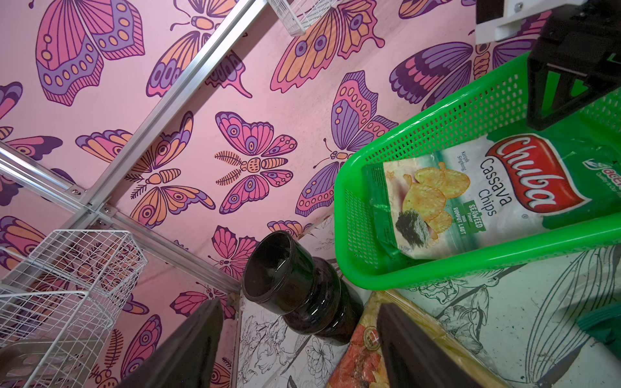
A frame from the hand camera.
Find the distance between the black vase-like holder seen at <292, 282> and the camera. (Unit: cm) 25.7 cm.
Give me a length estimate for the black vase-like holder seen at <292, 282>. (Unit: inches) 7.2 in.
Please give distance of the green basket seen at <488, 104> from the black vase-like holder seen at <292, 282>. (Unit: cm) 37.1 cm.
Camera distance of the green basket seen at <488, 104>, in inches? 12.7 in.
